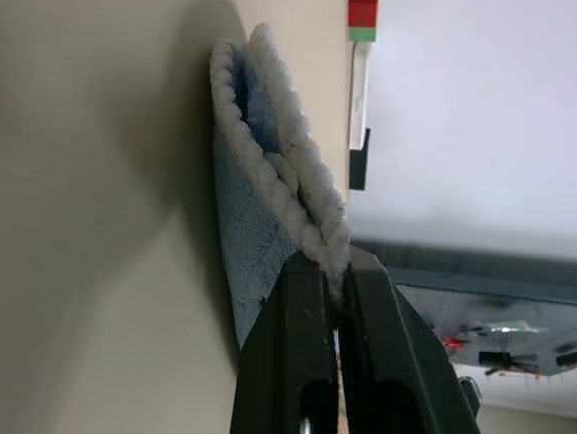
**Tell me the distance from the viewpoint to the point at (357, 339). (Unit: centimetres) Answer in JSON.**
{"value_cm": 6.3}

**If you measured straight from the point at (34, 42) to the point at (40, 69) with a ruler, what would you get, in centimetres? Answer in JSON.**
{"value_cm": 0.4}

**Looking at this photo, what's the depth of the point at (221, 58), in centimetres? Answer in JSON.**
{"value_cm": 9.7}

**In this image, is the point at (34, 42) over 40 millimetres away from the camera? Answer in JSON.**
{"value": true}

